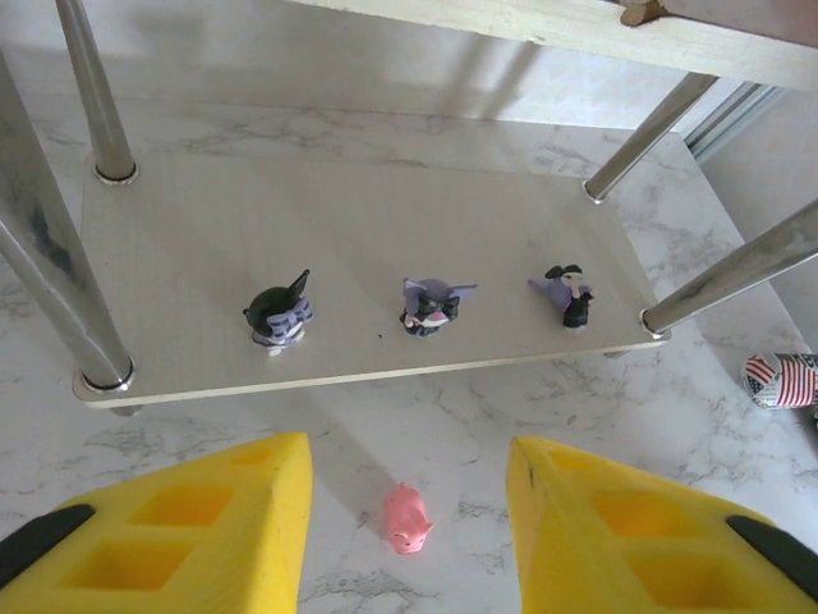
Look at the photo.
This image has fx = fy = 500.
<question>For the loose pink pig located at column 408, row 518, is its width over 1 centimeter? Reply YES or NO.</question>
<answer>YES</answer>
<question>Calculate the distance from the white marble desk located at column 697, row 429 to the loose pink pig located at column 408, row 518. I need it in centimeters. Tell me briefly.</question>
<answer>Looks like 35.0 centimeters.</answer>
<question>Please estimate the real-world length of the loose pink pig located at column 408, row 518, taking its longest visible dimension. I need it in centimeters. Answer in a sentence.</question>
<answer>That's around 4.7 centimeters.</answer>
<question>Okay, the loose pink pig located at column 408, row 518 versus the white marble desk located at column 697, row 429: which one's closer to the camera? Answer in a sentence.</question>
<answer>The loose pink pig is closest.</answer>
